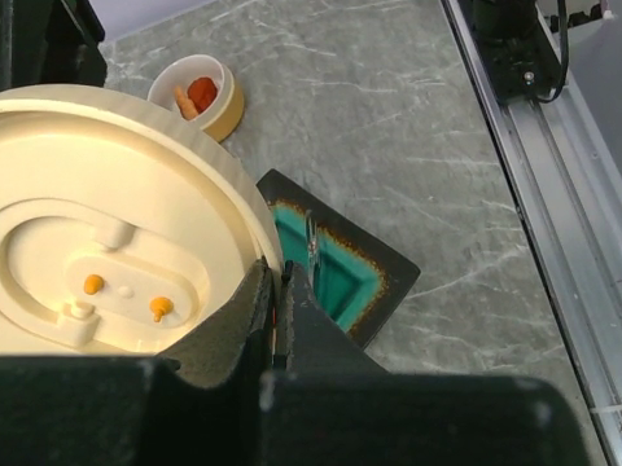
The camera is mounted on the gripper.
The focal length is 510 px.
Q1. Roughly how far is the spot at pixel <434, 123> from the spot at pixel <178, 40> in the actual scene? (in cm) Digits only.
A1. 42.3

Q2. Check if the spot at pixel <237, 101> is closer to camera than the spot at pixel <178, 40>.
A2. Yes.

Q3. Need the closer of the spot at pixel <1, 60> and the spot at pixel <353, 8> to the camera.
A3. spot at pixel <1, 60>

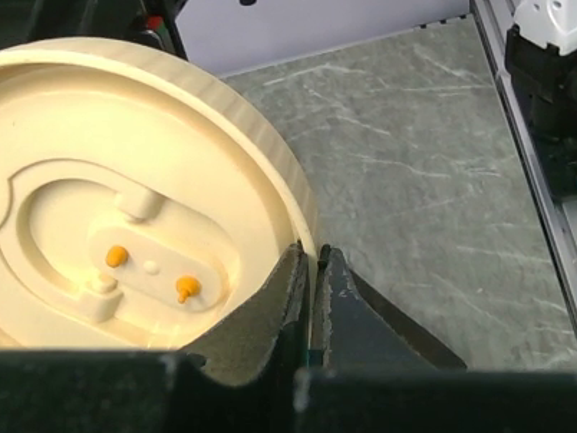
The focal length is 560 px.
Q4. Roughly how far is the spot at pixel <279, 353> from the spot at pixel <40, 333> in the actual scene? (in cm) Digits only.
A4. 11.7

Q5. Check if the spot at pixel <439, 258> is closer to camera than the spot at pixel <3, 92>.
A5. No.

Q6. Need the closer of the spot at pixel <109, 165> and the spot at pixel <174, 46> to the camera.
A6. spot at pixel <109, 165>

